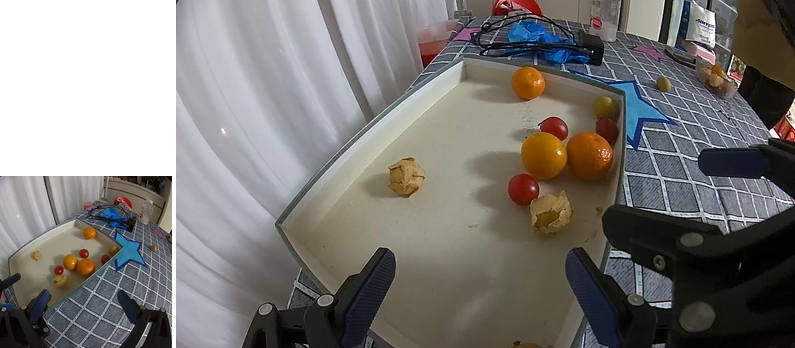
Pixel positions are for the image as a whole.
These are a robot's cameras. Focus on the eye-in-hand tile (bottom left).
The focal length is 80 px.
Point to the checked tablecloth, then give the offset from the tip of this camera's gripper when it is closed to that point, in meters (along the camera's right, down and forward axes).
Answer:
(108, 308), offset (0.052, 0.052, 0.018)

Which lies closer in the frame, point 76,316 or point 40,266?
point 76,316

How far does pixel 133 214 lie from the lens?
15.89 inches

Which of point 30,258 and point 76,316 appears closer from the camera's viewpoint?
point 76,316

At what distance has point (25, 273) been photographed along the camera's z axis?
0.609 feet

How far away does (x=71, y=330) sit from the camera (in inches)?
4.70

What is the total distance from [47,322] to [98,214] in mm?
461

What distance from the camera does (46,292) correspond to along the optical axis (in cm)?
9.3

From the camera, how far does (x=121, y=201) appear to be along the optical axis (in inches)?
34.24

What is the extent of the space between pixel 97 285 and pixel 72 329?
111 millimetres

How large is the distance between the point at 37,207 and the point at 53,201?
0.163m

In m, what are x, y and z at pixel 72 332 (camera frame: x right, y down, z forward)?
(-0.025, 0.140, 0.116)

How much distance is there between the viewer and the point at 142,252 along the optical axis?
0.745ft

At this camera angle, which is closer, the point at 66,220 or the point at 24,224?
the point at 66,220

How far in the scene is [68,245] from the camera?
23.7cm

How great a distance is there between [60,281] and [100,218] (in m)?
0.267

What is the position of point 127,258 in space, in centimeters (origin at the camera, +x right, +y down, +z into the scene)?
(12.0, -1.1, 21.4)

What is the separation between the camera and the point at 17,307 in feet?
0.349
